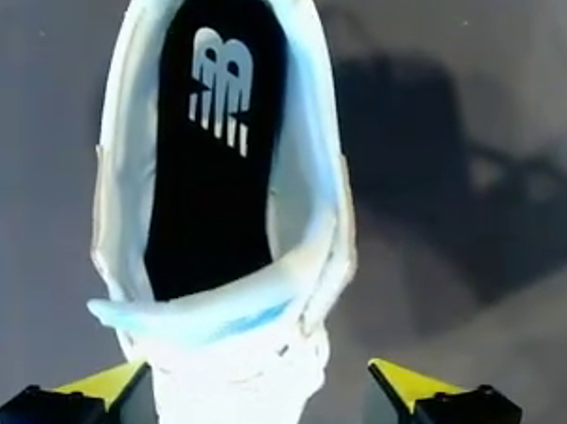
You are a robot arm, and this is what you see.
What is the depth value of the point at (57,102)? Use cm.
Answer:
roughly 21.2 centimeters
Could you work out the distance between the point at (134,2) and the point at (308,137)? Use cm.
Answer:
roughly 8.3 centimeters
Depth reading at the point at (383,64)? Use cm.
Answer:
roughly 21.9 centimeters
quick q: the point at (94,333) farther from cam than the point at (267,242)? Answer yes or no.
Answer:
yes
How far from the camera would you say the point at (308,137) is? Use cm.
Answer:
roughly 14.7 centimeters
